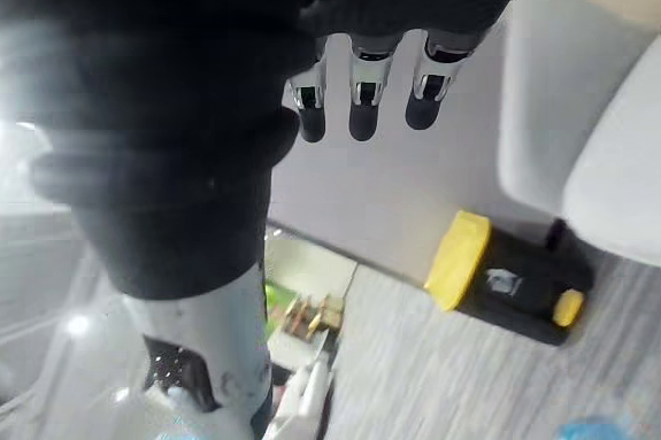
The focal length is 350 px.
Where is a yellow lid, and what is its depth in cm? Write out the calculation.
Location: (462, 245)
Edge pixels: (437, 304), (476, 215)
Apparent size = √((476 − 437)² + (304 − 215)²) = 97 px
Physical size ≈ 34.5 cm
Depth = focal length × physical size ÷ apparent size = 350 × 34.5 ÷ 97 = 124.5 cm
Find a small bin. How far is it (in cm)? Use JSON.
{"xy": [491, 276], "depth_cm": 111.4}
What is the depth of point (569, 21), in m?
0.748
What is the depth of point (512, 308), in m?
1.114
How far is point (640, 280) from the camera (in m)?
0.950
